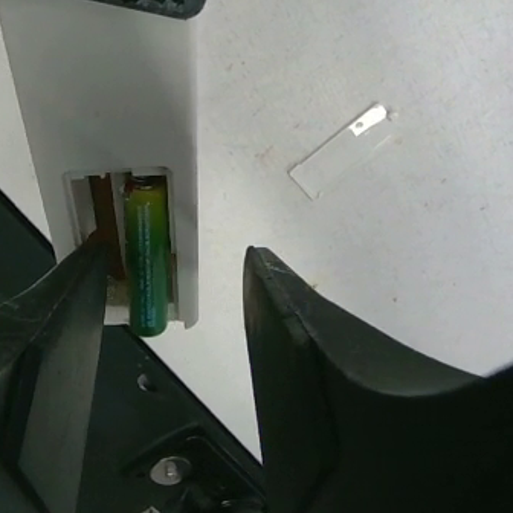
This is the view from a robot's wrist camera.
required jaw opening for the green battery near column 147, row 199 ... 0.4 inches
